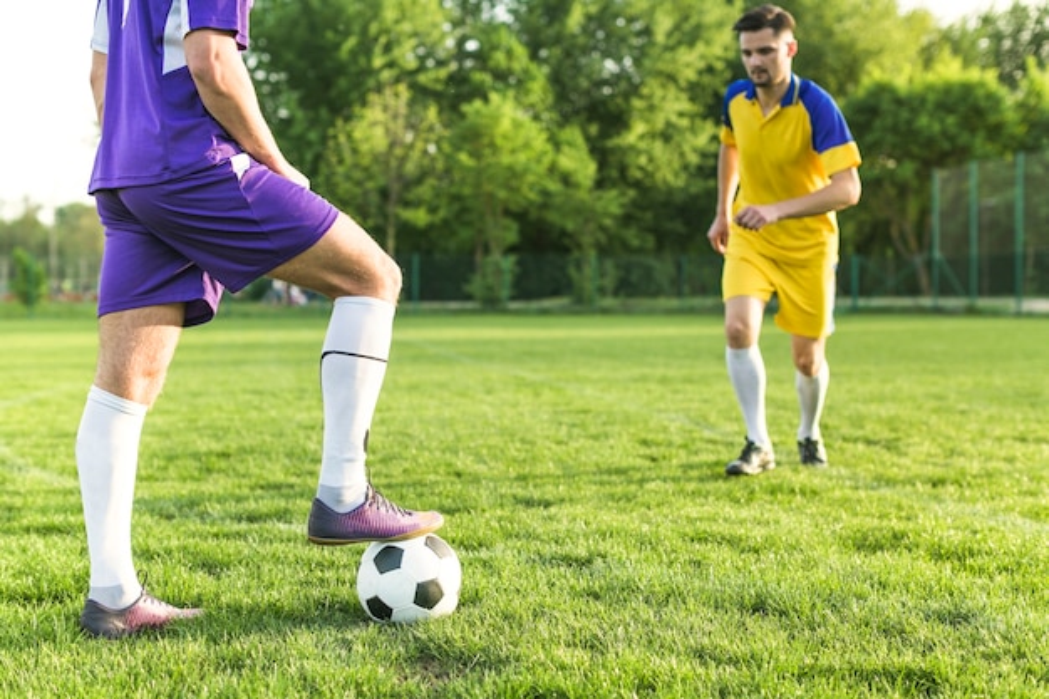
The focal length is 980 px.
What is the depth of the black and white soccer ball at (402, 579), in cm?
283.8
